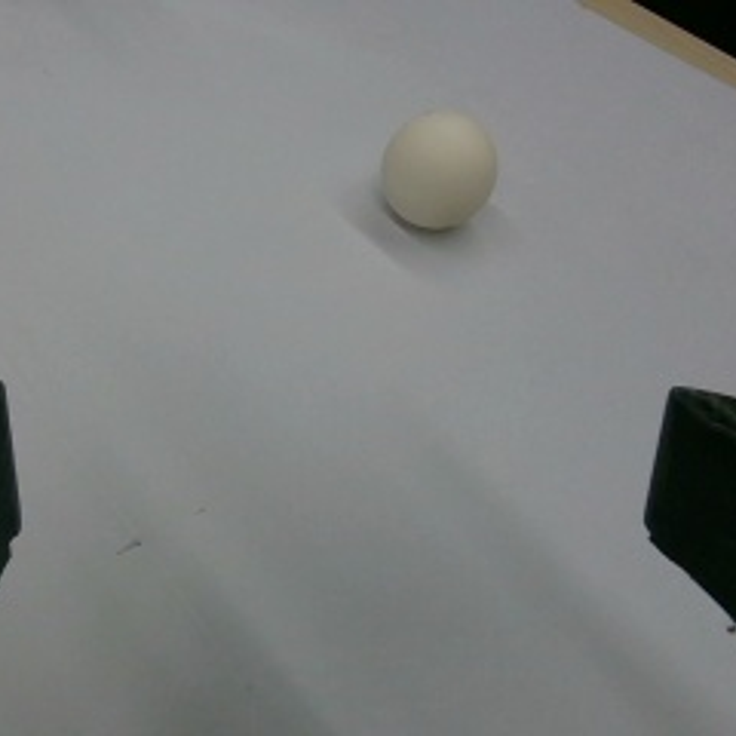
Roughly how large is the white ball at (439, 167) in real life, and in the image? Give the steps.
Real size ≈ 3.8 cm
Edges: (396, 212), (480, 127)
Size in pixels = √((480 - 396)² + (212 - 127)²) = 120 px
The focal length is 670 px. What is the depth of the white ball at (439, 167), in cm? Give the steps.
Distance from the camera = focal length · real size / size in pixels = 670 · 3.8 / 120 = 21.2 cm
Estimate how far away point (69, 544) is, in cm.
15.6
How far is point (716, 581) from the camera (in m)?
0.081
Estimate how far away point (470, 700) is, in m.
0.148
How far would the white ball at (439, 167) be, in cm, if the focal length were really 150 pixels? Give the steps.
Distance from the camera = focal length · real size / size in pixels = 150 · 3.8 / 120 = 4.8 cm
